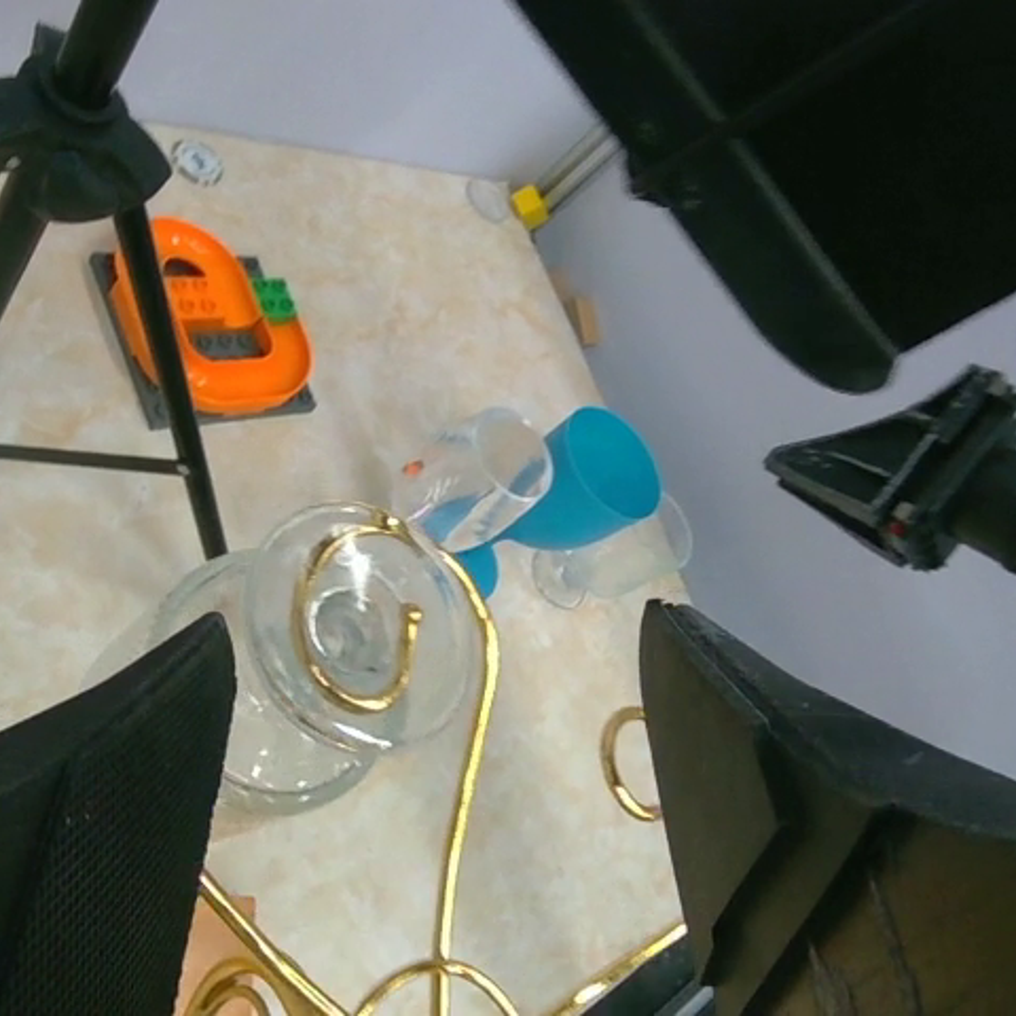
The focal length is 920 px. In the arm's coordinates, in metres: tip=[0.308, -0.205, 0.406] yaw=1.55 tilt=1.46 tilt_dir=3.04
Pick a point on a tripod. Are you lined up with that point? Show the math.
Tripod: pixel (49, 132)
Spot straight below the gripper: (288, 719)
Error right in the image ≈ -0.078 m
Error up in the image ≈ 0.191 m
Image right, in the arm's axes = (cos(yaw), sin(yaw)) = (cos(1.55), sin(1.55)) = (0.021, 1.000)
Image up, in the arm's axes = (-sin(yaw), cos(yaw)) = (-1.000, 0.021)
Move = error right × image right + error up × image up = -0.078 × (0.021, 1.000) + 0.191 × (-1.000, 0.021) = (-0.193, -0.074) m
Goal = tip + move = (0.308, -0.205) + (-0.193, -0.074) = (0.115, -0.279) m
Length of the move = √((-0.193)² + (-0.074)²) = 0.207 m
Lined up (within 0.02 m)? 0.207 ≥ 0.02, so no
